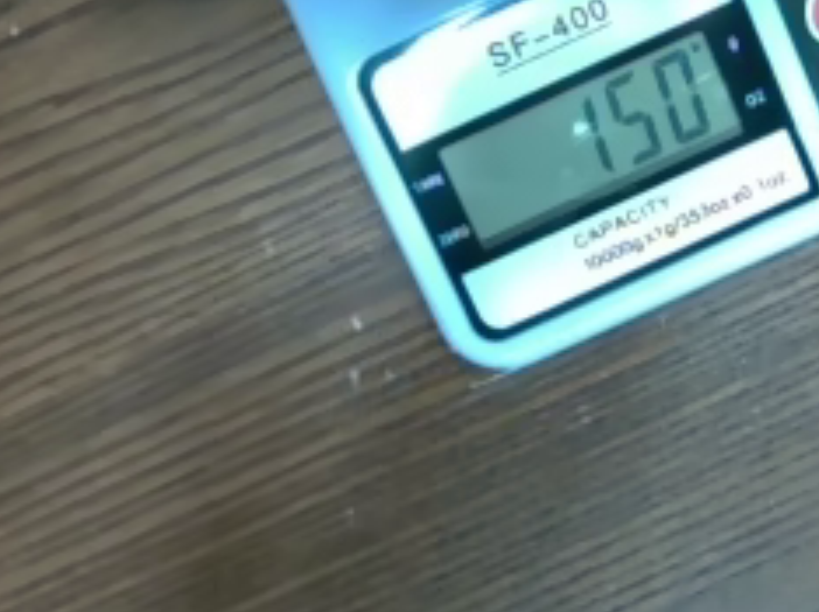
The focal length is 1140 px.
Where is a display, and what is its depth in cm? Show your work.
Location: (614, 131)
Edges: (459, 202), (723, 80)
Apparent span = √((723 - 459)² + (202 - 80)²) = 291 px
Physical span ≈ 5.2 cm
Distance from the camera = focal length · physical span / apparent span = 1140 · 5.2 / 291 = 20.4 cm
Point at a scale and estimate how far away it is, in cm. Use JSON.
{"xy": [684, 26], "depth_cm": 20.3}
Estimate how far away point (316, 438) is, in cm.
22.5
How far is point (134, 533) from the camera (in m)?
0.226
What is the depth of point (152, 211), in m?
0.223
